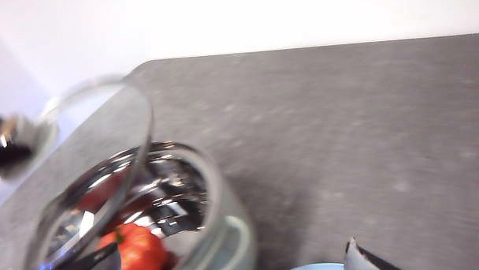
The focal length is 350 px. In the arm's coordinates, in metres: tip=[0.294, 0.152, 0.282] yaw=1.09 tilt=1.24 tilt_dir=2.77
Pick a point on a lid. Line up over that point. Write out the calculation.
Lid: at (49, 219)
Where the gripper would land: below the picture
Offset right in the picture ≈ -0.287 m
Offset up in the picture ≈ 0.222 m
Picture right, in the arm's axes = (cos(yaw), sin(yaw)) = (cos(1.09), sin(1.09)) = (0.462, 0.887)
Picture up, in the arm's axes = (-sin(yaw), cos(yaw)) = (-0.887, 0.462)
Move = offset right × picture right + offset up × picture up = -0.287 × (0.462, 0.887) + 0.222 × (-0.887, 0.462) = (-0.330, -0.152) m
Goal = tip + move = (0.294, 0.152) + (-0.330, -0.152) = (-0.036, 0.000) m
Length of the move = √((-0.330)² + (-0.152)²) = 0.363 m
Lined up to begin with (within 0.02 m)? 0.363 ≥ 0.02, so no
